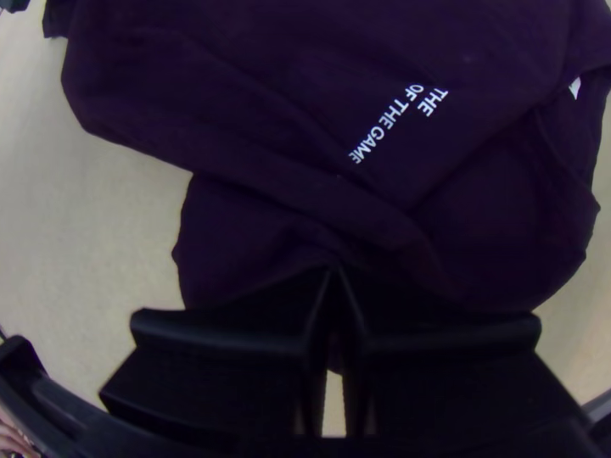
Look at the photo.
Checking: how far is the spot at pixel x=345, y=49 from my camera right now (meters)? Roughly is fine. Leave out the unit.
0.13
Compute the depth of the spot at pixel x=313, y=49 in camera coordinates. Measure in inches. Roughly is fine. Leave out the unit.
5
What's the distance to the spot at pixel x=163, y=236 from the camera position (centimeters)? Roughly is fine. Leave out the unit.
17
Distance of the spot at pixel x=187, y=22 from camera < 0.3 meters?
Yes
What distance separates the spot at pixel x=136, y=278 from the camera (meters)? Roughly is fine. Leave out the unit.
0.17
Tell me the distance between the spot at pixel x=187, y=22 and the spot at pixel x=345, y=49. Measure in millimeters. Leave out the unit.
100
